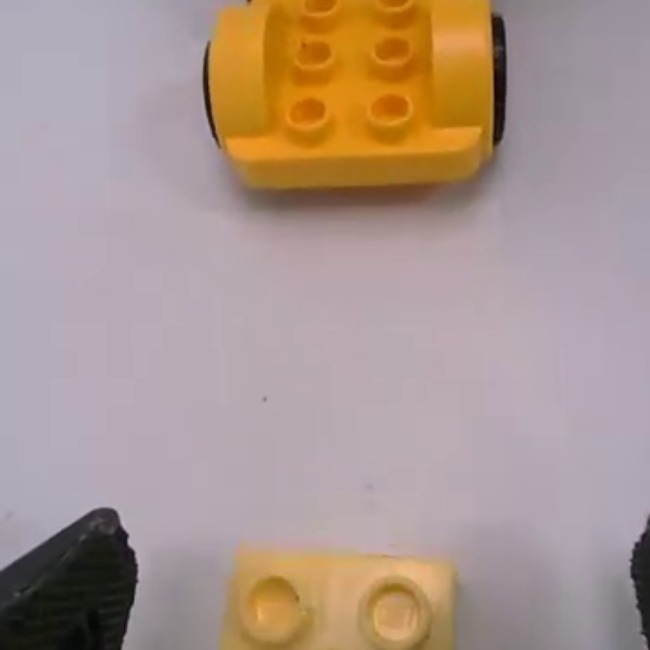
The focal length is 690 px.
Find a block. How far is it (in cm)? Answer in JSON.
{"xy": [334, 647], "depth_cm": 9.1}
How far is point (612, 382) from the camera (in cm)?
12.6
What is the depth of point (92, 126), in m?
0.173
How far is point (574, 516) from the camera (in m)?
0.116
